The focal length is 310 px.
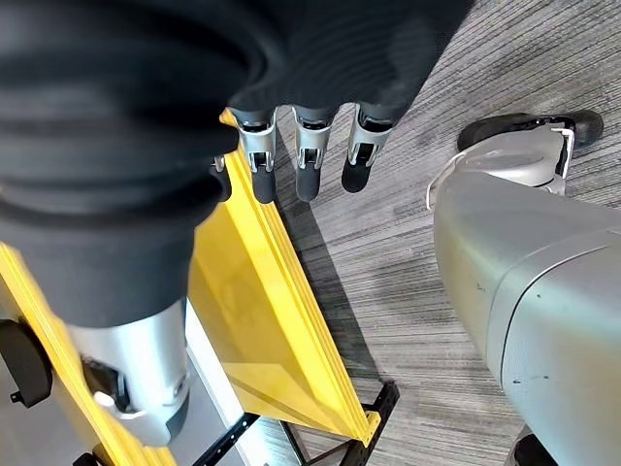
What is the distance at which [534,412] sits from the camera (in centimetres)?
12.3

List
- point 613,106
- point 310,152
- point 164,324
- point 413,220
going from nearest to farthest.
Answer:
point 164,324, point 310,152, point 613,106, point 413,220

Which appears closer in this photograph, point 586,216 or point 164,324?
point 164,324

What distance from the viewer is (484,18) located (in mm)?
462

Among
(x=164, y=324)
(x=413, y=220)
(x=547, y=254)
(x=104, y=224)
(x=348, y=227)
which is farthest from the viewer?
(x=348, y=227)

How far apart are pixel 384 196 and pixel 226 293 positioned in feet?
1.471

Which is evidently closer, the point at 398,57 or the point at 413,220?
the point at 398,57

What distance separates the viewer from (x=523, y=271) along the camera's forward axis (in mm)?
123

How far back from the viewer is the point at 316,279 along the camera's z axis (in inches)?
33.01

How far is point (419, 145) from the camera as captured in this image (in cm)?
57.5

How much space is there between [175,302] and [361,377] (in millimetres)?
894

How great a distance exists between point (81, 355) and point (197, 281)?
2.642ft

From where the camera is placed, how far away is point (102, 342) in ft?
0.225

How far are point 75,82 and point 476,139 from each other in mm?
596

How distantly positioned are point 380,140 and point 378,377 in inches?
32.12

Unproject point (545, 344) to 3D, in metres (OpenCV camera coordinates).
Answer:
(0.092, 0.036, 0.112)

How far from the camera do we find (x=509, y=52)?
45.8 centimetres

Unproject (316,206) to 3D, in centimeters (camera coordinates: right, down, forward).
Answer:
(5.3, -10.3, 75.7)

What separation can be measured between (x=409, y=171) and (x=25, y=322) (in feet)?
2.201

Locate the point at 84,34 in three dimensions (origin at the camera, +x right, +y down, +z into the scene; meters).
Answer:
(-0.023, -0.023, 0.033)

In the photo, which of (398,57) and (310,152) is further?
(310,152)

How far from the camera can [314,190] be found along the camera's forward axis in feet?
0.584

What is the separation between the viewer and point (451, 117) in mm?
530
